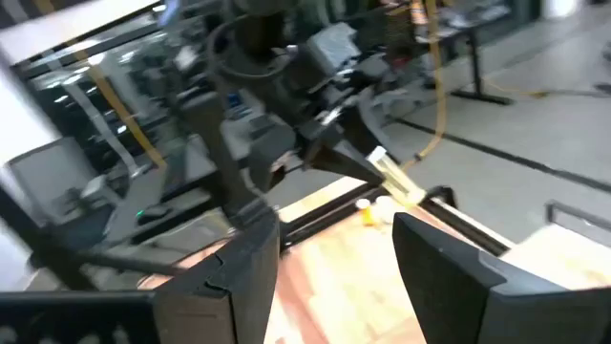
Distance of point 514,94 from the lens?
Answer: 293.7 cm
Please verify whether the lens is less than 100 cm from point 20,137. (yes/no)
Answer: No
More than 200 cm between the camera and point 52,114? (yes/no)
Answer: Yes
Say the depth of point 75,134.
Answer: 310.9 cm
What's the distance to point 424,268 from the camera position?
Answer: 8.3 cm
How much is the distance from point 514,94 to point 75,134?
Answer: 434.8 cm
